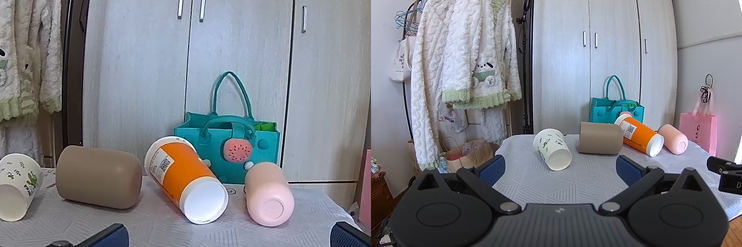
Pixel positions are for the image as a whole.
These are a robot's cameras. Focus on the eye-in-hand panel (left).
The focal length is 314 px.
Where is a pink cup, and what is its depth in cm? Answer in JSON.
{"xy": [269, 194], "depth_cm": 37.3}
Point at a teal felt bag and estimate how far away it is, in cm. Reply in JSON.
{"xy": [229, 139], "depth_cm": 85.3}
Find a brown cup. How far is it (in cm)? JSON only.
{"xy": [100, 177], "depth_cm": 36.5}
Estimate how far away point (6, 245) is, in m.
0.260
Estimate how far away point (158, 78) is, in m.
0.984
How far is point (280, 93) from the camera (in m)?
1.059
